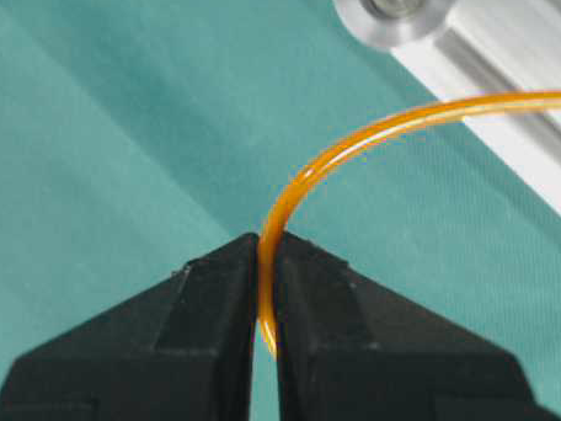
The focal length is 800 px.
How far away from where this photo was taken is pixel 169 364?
78 mm

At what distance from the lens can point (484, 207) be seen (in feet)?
0.915

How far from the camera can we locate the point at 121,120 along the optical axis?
1.007 ft

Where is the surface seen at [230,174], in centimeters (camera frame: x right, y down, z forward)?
(-1.9, -1.4, 30.0)

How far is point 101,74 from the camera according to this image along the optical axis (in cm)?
30.5

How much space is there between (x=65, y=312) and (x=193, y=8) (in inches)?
5.35

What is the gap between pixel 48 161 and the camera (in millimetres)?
318

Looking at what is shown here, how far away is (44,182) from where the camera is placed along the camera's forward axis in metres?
0.321

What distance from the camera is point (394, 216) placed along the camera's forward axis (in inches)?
11.33

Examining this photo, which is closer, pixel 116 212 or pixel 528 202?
pixel 528 202

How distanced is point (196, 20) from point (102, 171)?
0.070 meters

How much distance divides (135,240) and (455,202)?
0.409 ft

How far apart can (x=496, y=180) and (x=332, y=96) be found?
2.51 inches

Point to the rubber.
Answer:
(428, 115)

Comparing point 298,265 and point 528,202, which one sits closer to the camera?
point 298,265

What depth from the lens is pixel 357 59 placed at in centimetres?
28.0

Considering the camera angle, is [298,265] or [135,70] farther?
[135,70]

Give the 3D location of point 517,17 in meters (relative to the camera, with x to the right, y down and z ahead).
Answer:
(0.070, -0.057, 0.240)
